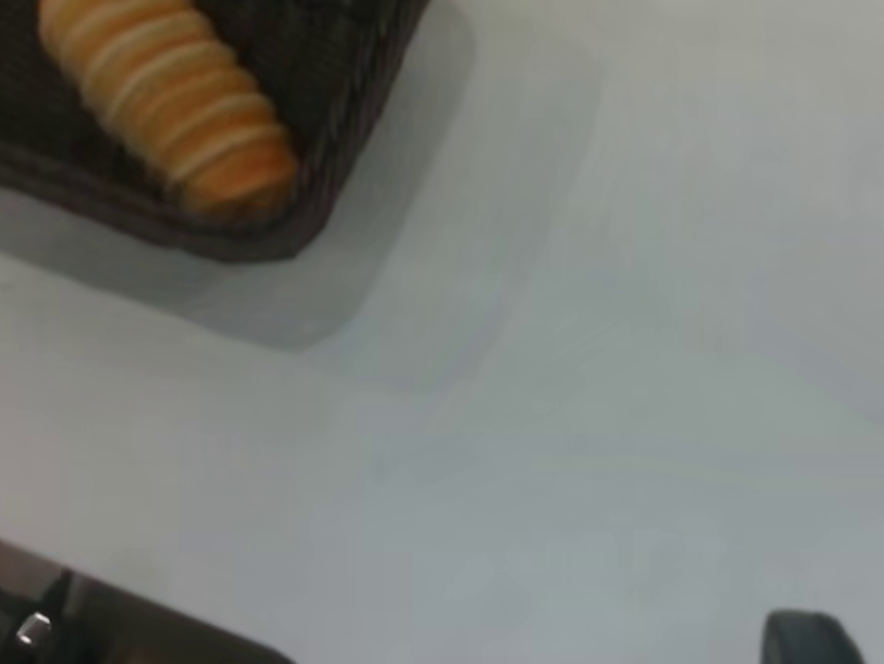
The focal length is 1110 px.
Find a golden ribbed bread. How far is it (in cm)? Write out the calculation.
Location: (166, 87)
Opposite edges: (109, 131), (222, 42)
Size in the image = sqrt((222 - 109)^2 + (131 - 42)^2) = 144 px
True size: about 6.1 cm
Depth = focal length * true size / size in the image = 1110 * 6.1 / 144 = 47.0 cm
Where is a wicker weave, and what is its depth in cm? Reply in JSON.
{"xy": [324, 54], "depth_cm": 52.9}
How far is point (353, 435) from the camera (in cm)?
47.9
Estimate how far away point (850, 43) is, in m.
0.544
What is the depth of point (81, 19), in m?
0.473
